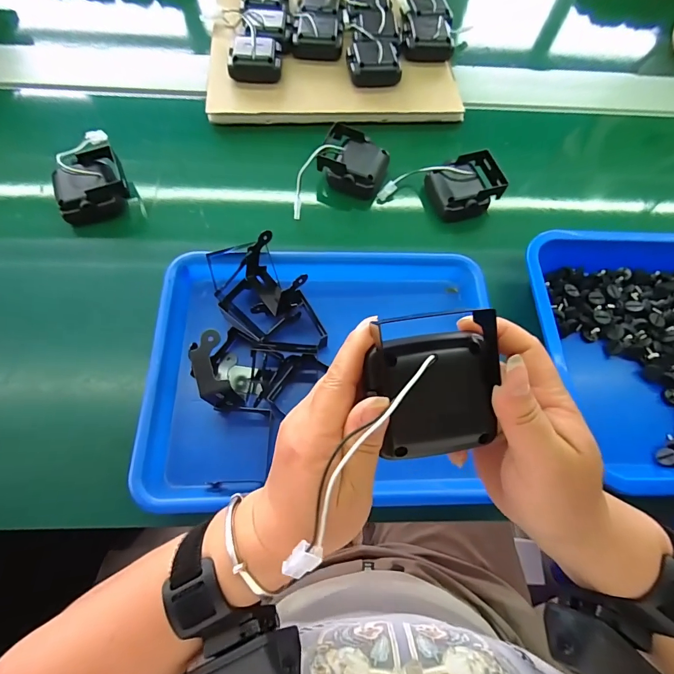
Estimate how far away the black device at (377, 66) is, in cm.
53.1
